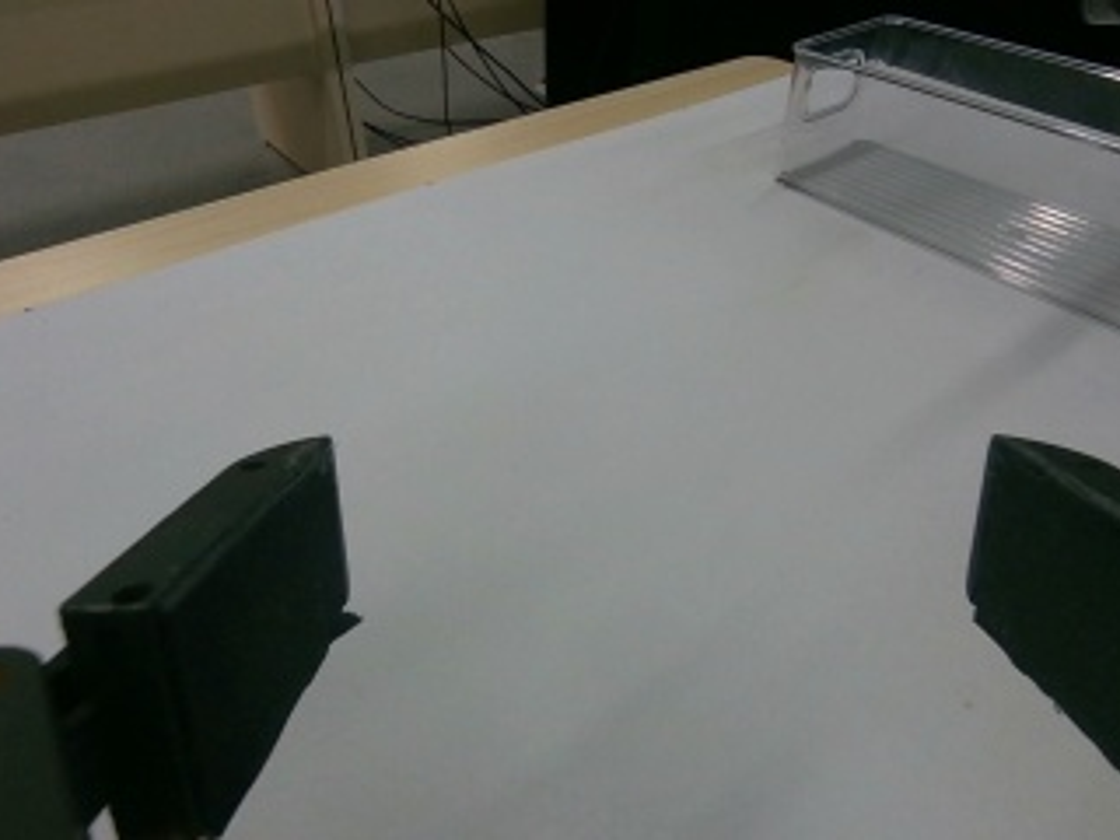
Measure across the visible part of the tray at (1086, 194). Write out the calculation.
True span ≈ 10.9 cm
Opposite edges: (1045, 299), (1100, 67)
Span in the image = √((1100 − 1045)² + (299 − 67)²) = 238 px
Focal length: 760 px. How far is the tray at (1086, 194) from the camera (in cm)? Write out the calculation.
Distance from the camera = focal length × true span ÷ span in the image = 760 × 10.9 ÷ 238 = 34.8 cm
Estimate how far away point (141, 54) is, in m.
1.382
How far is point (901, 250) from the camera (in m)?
0.398
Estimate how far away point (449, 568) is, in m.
0.230
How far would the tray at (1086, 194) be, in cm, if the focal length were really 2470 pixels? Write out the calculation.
Distance from the camera = focal length × true span ÷ span in the image = 2470 × 10.9 ÷ 238 = 113.1 cm
